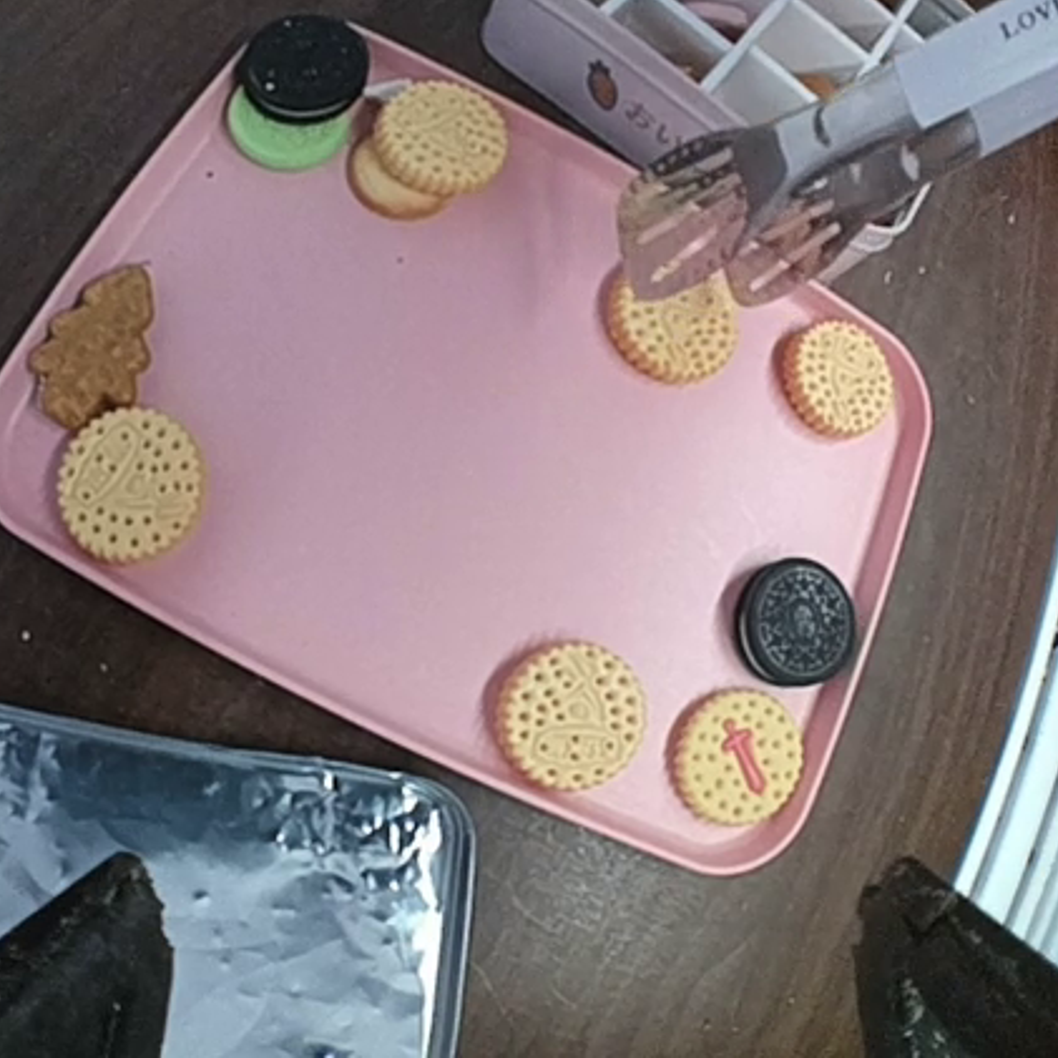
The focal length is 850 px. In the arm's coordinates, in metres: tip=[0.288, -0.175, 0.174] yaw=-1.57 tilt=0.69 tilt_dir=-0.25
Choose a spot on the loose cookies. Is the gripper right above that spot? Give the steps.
Loose cookies: at (134, 483)
Spot straight below the gripper: (403, 776)
Gap right in the picture ~ -0.086 m
Gap up in the picture ~ 0.084 m
Picture right, in the arm's axes = (cos(yaw), sin(yaw)) = (cos(-1.57), sin(-1.57)) = (0.001, -1.000)
Picture up, in the arm's axes = (-sin(yaw), cos(yaw)) = (1.000, 0.001)
Move = gap right * picture right + gap up * picture up = -0.086 * (0.001, -1.000) + 0.084 * (1.000, 0.001) = (0.084, 0.086) m
Goal = tip + move = (0.288, -0.175) + (0.084, 0.086) = (0.372, -0.089) m
Distance to move = sqrt(0.084**2 + 0.086**2) = 0.120 m
Lined up (within 0.02 m)? 0.120 >= 0.02, so no
